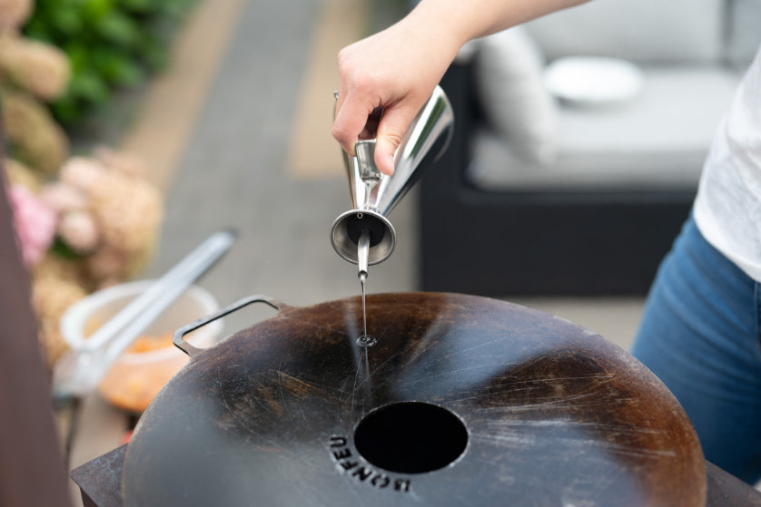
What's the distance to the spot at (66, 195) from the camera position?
5.8 feet
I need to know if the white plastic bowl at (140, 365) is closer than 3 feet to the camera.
no
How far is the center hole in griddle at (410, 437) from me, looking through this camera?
3.1 feet
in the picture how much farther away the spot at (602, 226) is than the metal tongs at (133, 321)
1.7 feet
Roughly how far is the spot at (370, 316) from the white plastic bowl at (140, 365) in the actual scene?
2.0 feet
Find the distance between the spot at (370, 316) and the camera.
3.3 feet
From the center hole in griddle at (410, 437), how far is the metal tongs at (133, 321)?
2.3 feet
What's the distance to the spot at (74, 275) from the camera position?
6.2 feet
